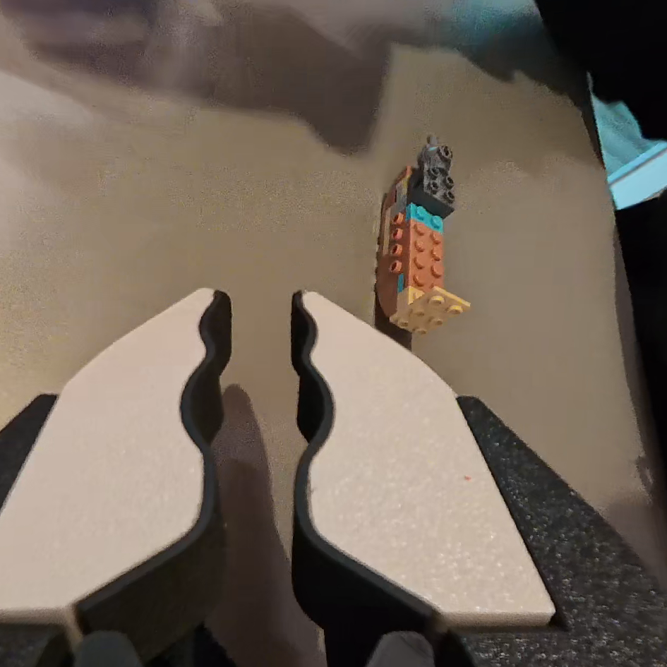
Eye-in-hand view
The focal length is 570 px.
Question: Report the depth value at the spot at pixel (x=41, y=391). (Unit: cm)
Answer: 13.6 centimetres

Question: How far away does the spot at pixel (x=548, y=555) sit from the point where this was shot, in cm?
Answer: 7.2 centimetres

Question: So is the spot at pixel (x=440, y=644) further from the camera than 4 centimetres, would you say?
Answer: yes

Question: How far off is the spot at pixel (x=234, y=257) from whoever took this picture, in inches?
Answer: 7.5 inches

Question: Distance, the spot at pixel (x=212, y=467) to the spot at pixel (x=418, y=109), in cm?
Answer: 26.4 centimetres

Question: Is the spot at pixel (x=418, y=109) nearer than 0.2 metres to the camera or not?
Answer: no

